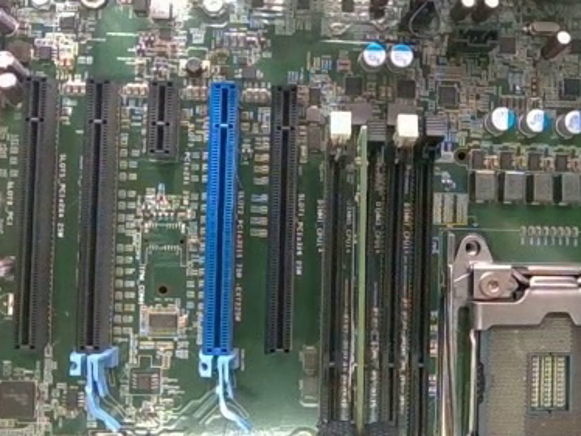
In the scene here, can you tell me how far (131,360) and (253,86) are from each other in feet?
0.342

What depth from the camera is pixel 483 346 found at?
21.1cm

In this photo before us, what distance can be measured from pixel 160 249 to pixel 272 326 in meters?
0.047

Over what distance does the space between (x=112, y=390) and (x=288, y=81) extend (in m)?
0.123

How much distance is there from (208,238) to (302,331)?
1.81 inches

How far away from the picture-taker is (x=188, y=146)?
216mm

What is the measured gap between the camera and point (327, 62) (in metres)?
0.217

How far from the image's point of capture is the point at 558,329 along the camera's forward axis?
0.212m

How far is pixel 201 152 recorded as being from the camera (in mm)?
216

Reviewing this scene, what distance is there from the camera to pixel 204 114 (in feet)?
0.708

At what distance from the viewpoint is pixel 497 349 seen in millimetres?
212

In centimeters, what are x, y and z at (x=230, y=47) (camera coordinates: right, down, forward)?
(-2.1, -6.0, 21.7)

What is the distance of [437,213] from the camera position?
0.216 m

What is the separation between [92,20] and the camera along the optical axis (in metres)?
0.216

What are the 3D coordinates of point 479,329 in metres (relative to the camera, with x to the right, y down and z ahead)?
(0.065, 0.039, 0.208)

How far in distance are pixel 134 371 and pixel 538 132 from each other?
16.4 centimetres

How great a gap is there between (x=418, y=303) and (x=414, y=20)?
97 mm

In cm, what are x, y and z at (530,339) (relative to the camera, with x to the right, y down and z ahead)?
(8.5, 4.3, 21.2)
